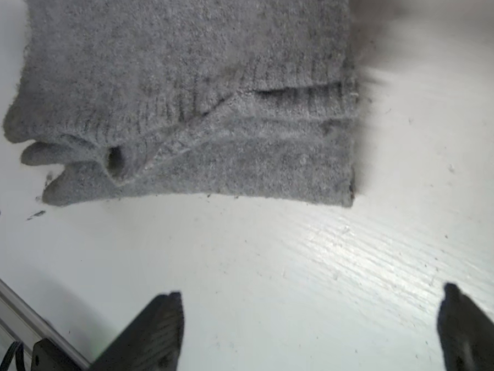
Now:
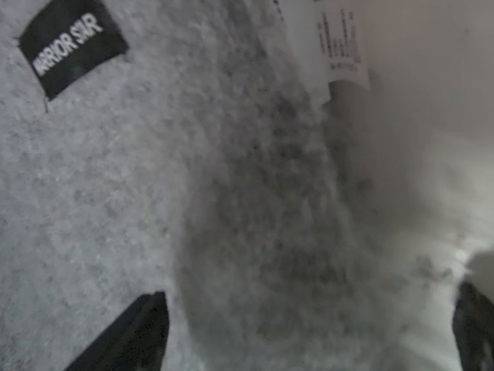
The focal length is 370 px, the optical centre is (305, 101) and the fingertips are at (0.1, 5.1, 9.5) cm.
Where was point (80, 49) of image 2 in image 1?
out of view
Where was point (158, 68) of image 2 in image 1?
out of view
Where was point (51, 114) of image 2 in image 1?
out of view
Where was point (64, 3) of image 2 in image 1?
out of view
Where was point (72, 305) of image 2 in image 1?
[172, 16]
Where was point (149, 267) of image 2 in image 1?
out of view
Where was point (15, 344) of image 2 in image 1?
[102, 85]
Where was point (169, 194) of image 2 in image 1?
out of view
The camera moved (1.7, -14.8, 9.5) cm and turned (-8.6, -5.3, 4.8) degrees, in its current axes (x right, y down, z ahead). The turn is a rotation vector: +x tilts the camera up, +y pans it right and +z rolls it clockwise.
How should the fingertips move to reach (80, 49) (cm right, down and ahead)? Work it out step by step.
Same point in image 1: out of view, so can't triangulate
Depth ≈ 9.7 cm
Right of the camera = (x − centre x) × depth ÷ focal length = (80 − 305) × 9.7 ÷ 370 = -5.9 cm
Down from the camera = (y − centre y) × depth ÷ focal length = (49 − 101) × 9.7 ÷ 370 = -1.4 cm
Offset = (right, down, depth) − fingertips = (-5.9, -1.4, 9.7) − (0.1, 5.1, 9.5) = (-6.0, -6.5, 0.2) cm
Between the fingers? no
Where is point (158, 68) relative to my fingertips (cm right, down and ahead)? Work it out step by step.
Same point in image 1: out of view, so can't triangulate
Depth ≈ 8.7 cm
Right of the camera = (x − centre x) × depth ÷ focal length = (158 − 305) × 8.7 ÷ 370 = -3.5 cm
Down from the camera = (y − centre y) × depth ÷ focal length = (68 − 101) × 8.7 ÷ 370 = -0.8 cm
Offset = (right, down, depth) − fingertips = (-3.5, -0.8, 8.7) − (0.1, 5.1, 9.5) = (-3.6, -5.9, -0.8) cm
Between the fingers? no
